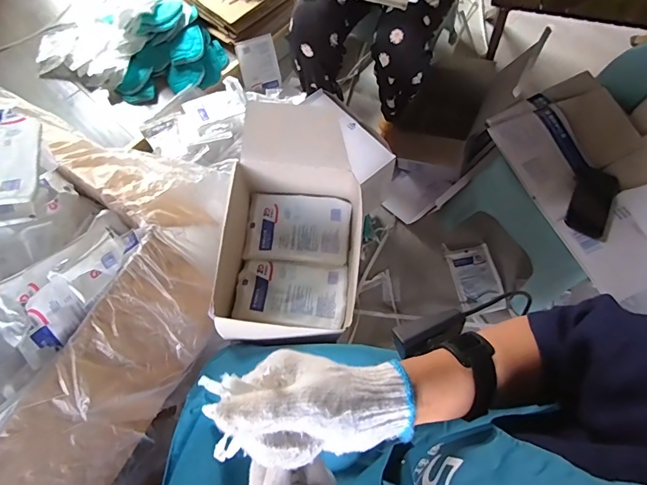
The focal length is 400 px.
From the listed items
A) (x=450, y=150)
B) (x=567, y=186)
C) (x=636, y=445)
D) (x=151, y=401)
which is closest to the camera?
(x=636, y=445)

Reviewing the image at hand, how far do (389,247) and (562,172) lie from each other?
479 millimetres

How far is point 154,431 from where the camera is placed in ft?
2.152

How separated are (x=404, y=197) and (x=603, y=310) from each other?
0.910 metres

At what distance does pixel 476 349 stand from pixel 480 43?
1.504 metres

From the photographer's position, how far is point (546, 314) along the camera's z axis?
0.363 m

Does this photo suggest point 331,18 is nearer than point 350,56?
Yes

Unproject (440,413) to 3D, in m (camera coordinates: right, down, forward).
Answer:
(0.096, 0.140, 0.326)

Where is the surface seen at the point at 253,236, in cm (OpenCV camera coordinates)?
(-12.8, -1.1, 72.1)

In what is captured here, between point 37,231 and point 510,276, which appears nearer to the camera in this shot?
point 37,231

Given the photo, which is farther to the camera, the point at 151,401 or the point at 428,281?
the point at 428,281

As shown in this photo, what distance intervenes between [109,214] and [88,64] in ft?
2.934

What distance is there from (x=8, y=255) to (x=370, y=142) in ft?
2.266

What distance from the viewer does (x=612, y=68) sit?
0.873m

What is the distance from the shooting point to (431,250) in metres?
1.168

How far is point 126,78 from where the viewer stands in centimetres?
121.3

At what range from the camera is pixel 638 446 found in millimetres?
212

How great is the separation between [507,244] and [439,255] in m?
0.185

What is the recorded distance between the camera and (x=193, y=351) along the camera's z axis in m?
0.663

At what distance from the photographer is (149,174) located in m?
0.656

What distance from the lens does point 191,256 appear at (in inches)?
25.09

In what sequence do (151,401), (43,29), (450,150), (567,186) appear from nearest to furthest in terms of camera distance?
(151,401) → (567,186) → (450,150) → (43,29)

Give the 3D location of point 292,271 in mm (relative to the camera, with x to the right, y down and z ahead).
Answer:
(-55, 52, 700)
